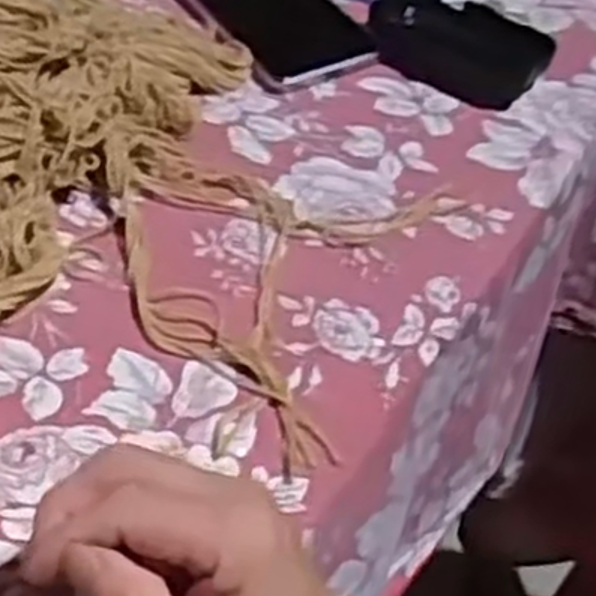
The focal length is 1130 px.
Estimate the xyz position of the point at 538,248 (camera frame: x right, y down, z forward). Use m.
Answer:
(0.133, -0.028, 0.640)

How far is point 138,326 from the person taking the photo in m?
0.531

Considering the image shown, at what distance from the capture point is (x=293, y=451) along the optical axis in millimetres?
485

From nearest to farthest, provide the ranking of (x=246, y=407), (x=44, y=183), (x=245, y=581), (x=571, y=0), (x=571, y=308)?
1. (x=245, y=581)
2. (x=246, y=407)
3. (x=44, y=183)
4. (x=571, y=0)
5. (x=571, y=308)

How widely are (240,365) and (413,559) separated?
24.4cm

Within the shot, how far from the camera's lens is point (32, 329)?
0.528 m

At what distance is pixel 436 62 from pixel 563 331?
30.6 cm

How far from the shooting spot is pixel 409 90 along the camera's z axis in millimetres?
668

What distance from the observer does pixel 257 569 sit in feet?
1.214

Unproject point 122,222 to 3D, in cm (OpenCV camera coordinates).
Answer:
(-9.1, -3.9, 57.6)

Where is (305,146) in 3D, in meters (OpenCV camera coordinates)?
(0.004, -0.084, 0.628)

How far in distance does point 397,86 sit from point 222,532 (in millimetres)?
368

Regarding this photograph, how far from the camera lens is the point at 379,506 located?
53.1cm

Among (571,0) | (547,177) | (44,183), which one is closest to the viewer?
(44,183)

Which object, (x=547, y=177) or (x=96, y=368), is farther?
(x=547, y=177)

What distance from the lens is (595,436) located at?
3.408 feet

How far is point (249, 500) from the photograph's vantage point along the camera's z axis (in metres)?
0.389

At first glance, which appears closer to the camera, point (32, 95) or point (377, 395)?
point (377, 395)

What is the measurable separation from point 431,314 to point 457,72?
190 millimetres

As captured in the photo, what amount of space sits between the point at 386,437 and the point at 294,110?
0.232 meters

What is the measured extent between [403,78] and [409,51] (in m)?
0.023

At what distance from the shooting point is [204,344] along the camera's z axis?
0.522m

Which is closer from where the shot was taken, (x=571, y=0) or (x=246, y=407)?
(x=246, y=407)
